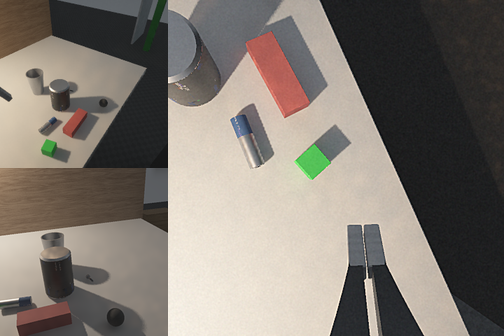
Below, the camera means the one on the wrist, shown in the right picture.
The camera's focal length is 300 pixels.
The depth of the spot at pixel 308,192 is 42.3 cm.
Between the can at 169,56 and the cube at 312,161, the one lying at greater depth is the cube.
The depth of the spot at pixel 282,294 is 41.4 cm.
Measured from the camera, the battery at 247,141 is 38.9 cm away.
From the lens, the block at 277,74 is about 38.9 cm away.
